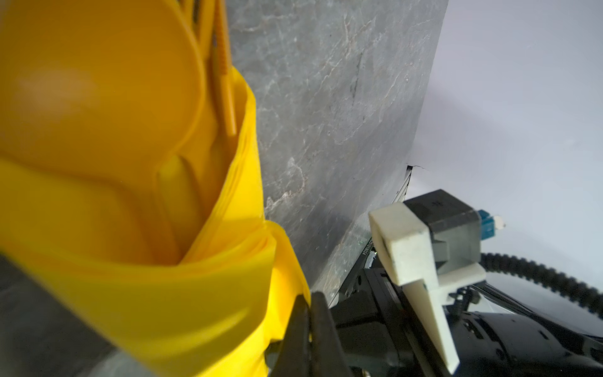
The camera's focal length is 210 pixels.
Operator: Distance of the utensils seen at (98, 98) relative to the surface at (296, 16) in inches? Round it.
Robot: 3 inches
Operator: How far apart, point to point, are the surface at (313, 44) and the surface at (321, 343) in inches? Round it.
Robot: 5 inches
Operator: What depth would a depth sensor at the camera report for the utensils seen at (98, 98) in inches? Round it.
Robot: 2 inches
